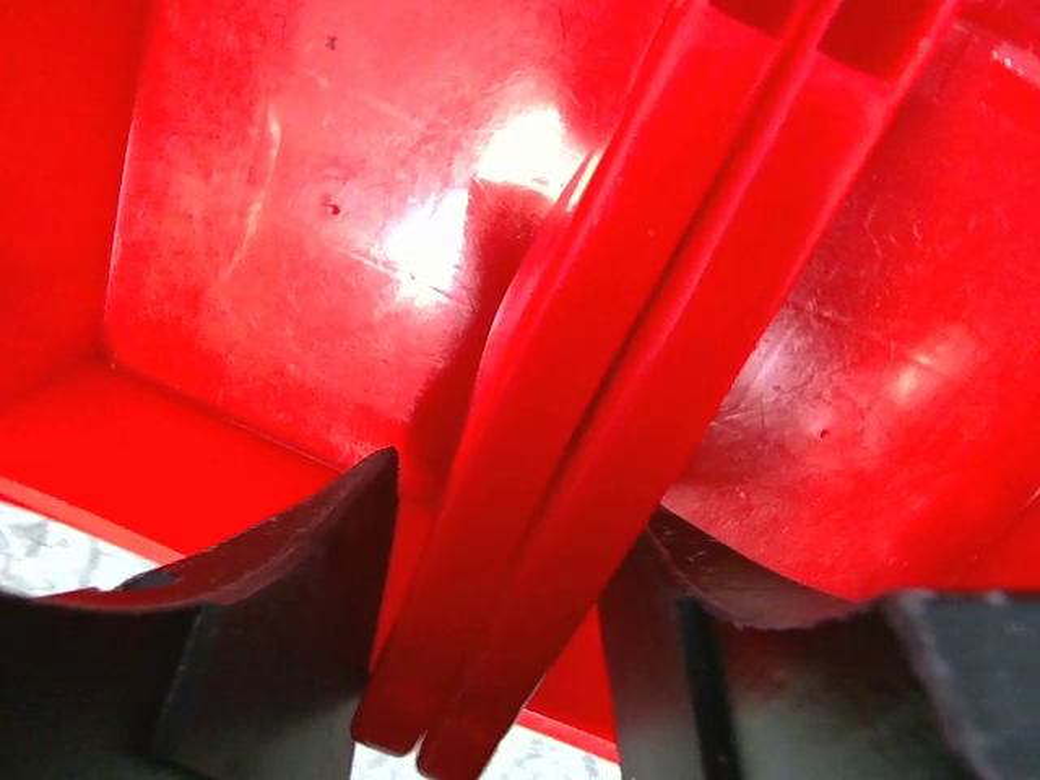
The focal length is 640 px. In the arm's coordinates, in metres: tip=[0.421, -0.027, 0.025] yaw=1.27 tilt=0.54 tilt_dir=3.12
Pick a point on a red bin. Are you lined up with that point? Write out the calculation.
Red bin: pixel (293, 244)
Going straight down, the gripper lands at: (492, 469)
Gap right in the image: about -0.048 m
Gap up in the image: about 0.050 m
Image right, in the arm's axes = (cos(yaw), sin(yaw)) = (cos(1.27), sin(1.27)) = (0.296, 0.955)
Image up, in the arm's axes = (-sin(yaw), cos(yaw)) = (-0.955, 0.296)
Move = gap right * image right + gap up * image up = -0.048 * (0.296, 0.955) + 0.050 * (-0.955, 0.296) = (-0.062, -0.031) m
New position = tip + move = (0.421, -0.027) + (-0.062, -0.031) = (0.359, -0.058) m
Length of the move = sqrt((-0.062)^2 + (-0.031)^2) = 0.069 m
Lined up (within 0.02 m)? 0.069 >= 0.02, so no
